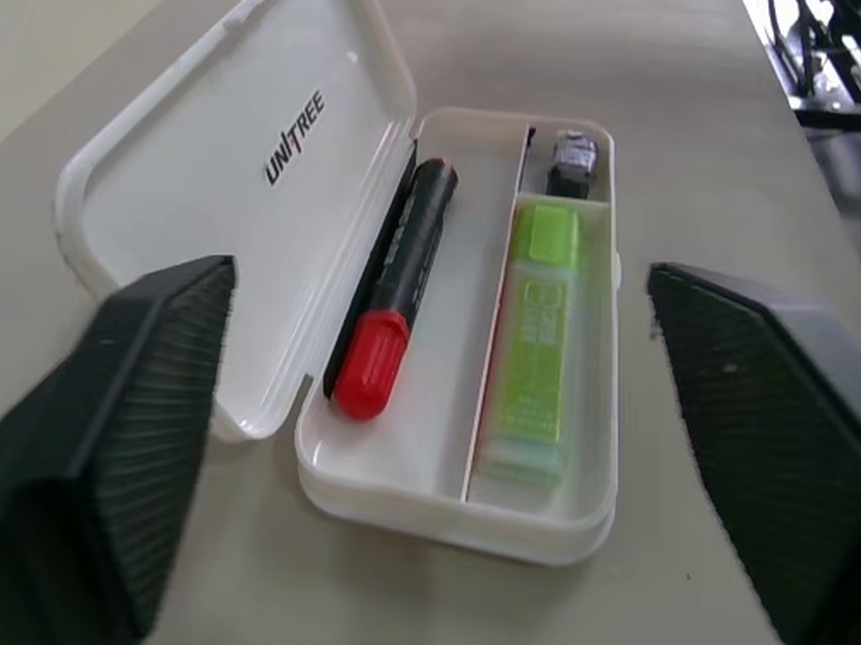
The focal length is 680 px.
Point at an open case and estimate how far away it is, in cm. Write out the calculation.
Location: (245, 153)
Edge pixels: (147, 90), (617, 433)
Apparent size = √((617 − 147)² + (433 − 90)²) = 582 px
True size ≈ 15.9 cm
Distance from the camera = focal length × true size ÷ apparent size = 680 × 15.9 ÷ 582 = 18.6 cm
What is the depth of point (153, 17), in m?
0.476
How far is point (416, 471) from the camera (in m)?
0.196
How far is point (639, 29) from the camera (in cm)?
42.7
